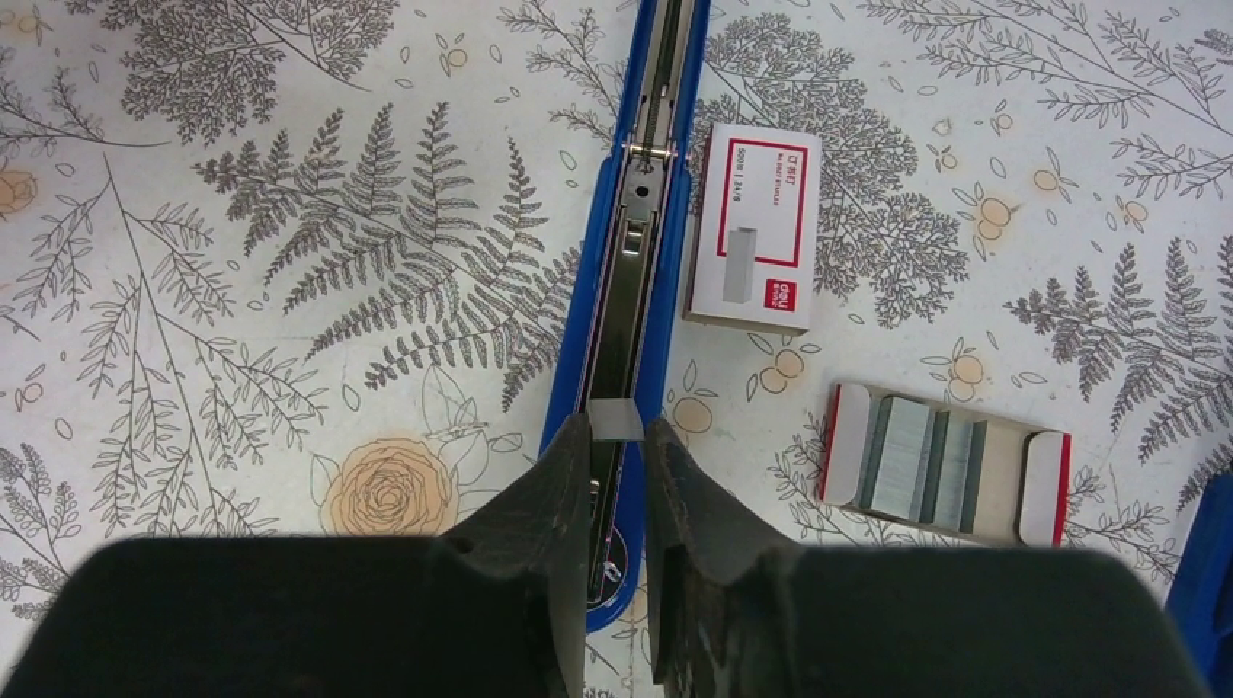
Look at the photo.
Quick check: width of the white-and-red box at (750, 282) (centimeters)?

Just about 4 centimeters.

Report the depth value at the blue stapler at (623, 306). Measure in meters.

It's about 0.18 meters away.

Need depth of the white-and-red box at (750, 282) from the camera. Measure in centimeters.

The white-and-red box at (750, 282) sits about 20 centimeters away.

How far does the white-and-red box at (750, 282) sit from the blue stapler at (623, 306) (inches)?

Estimated: 2 inches.

